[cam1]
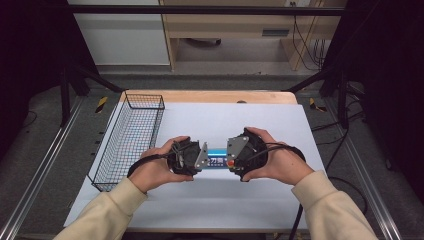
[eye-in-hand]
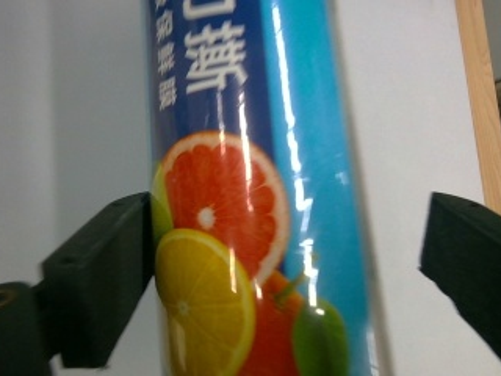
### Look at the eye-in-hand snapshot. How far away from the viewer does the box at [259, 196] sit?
About 7.5 cm

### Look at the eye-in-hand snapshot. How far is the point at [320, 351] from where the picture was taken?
About 7.3 cm

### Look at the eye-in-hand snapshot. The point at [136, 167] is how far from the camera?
About 21.8 cm

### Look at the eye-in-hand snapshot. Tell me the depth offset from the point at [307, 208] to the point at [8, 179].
About 11.3 cm

